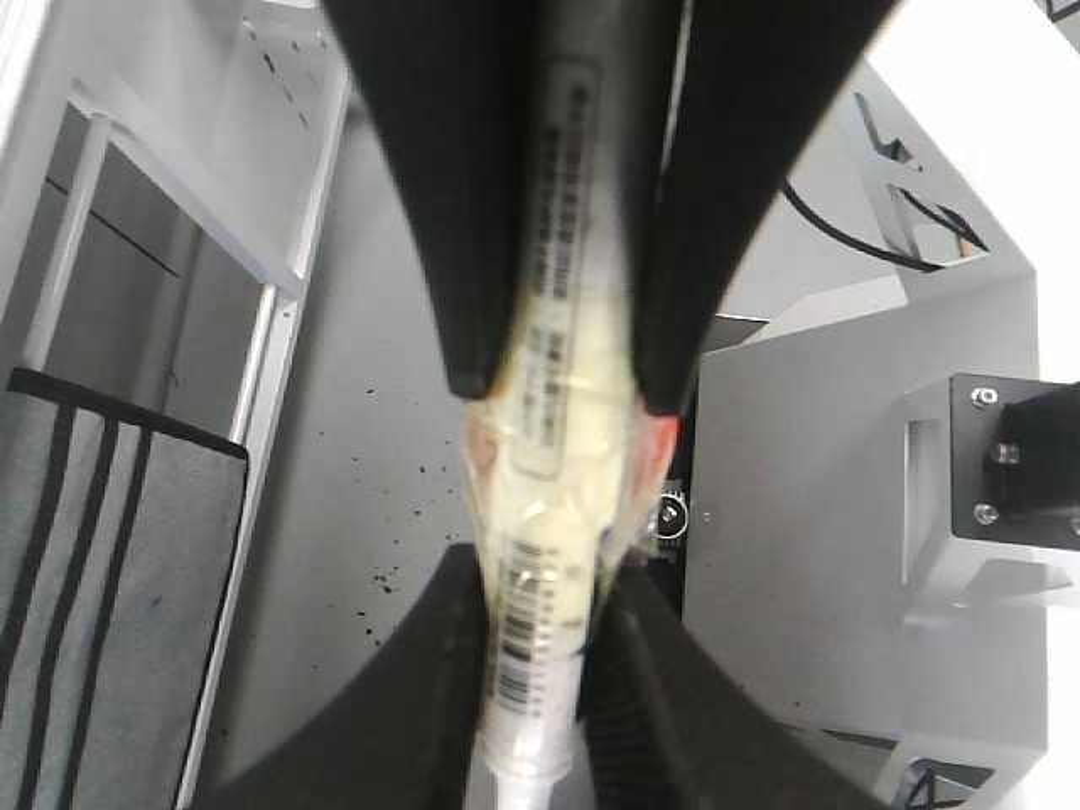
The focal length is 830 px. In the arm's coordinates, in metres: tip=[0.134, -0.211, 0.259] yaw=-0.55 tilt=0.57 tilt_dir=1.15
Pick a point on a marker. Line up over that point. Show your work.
Marker: at (549, 490)
Spot straight below the gripper: (538, 607)
Offset right in the picture ≈ 0.003 m
Offset up in the picture ≈ 0.015 m
Picture right, in the arm's axes = (cos(yaw), sin(yaw)) = (cos(-0.55), sin(-0.55)) = (0.853, -0.523)
Picture up, in the arm's axes = (-sin(yaw), cos(yaw)) = (0.523, 0.853)
Move = offset right × picture right + offset up × picture up = 0.003 × (0.853, -0.523) + 0.015 × (0.523, 0.853) = (0.010, 0.011) m
Goal = tip + move = (0.134, -0.211) + (0.010, 0.011) = (0.144, -0.200) m
Distance to move = √(0.010² + 0.011²) = 0.015 m
Already lined up (within 0.02 m)? 0.015 < 0.02, so yes
